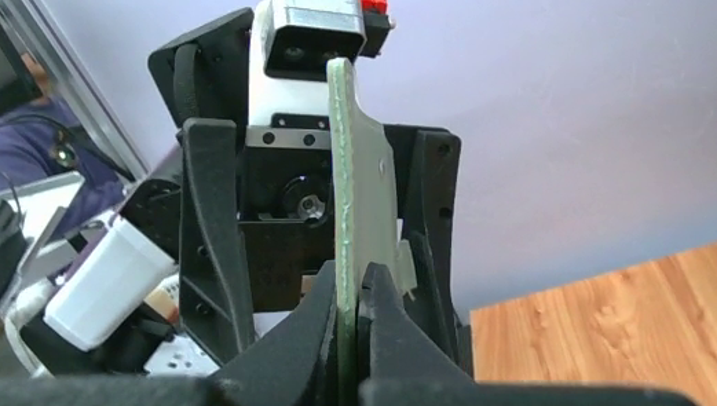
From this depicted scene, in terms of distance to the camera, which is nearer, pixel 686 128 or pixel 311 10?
pixel 311 10

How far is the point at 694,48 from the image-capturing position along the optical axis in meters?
0.626

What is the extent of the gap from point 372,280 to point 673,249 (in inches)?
29.32

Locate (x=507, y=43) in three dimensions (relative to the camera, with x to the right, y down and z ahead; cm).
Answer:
(16.5, -17.6, 64.6)

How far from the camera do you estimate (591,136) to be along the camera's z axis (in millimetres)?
690

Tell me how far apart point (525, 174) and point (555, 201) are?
5.6cm

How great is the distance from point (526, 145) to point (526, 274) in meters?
0.193

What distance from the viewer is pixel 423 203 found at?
285 millimetres

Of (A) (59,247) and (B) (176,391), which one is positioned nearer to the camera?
(B) (176,391)

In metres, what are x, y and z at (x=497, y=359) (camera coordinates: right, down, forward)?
(0.166, 0.186, 0.697)

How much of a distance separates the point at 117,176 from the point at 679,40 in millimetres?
685

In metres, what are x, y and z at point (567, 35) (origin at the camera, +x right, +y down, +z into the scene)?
(0.229, -0.183, 0.634)

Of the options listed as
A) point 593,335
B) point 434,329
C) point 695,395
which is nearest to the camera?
point 434,329

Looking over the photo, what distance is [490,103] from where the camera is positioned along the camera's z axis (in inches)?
26.89

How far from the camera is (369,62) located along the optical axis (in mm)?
676

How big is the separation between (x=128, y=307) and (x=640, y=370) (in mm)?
495

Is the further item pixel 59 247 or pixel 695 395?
pixel 59 247

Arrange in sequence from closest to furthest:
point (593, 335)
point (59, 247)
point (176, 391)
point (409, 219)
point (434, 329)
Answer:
point (176, 391)
point (434, 329)
point (409, 219)
point (59, 247)
point (593, 335)

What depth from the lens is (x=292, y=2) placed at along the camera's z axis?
268 millimetres

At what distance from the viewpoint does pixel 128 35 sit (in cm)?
69.0

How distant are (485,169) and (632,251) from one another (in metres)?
0.230

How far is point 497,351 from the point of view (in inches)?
27.87

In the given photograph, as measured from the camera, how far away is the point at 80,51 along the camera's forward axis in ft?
2.321
